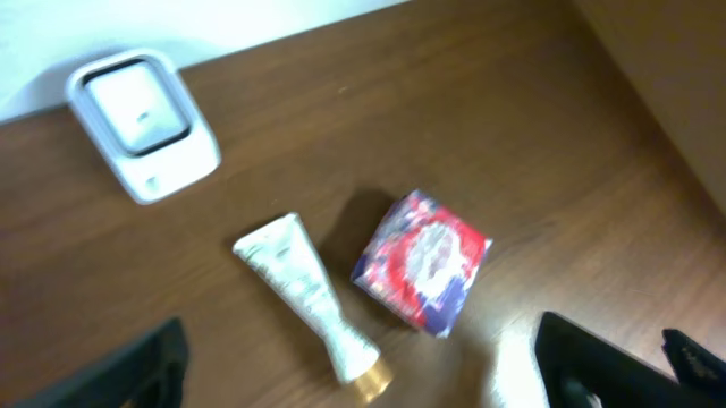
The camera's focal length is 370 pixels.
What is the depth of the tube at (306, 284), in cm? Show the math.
Physical size ≈ 21.1 cm
Edge pixels: (261, 228), (387, 383)
Apparent size = √((387 - 261)² + (383 - 228)²) = 200 px
Depth = focal length × physical size / apparent size = 370 × 21.1 / 200 = 39.0 cm
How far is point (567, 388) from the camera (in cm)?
8.3
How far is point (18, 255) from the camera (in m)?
0.355
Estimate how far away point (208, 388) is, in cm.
37.1
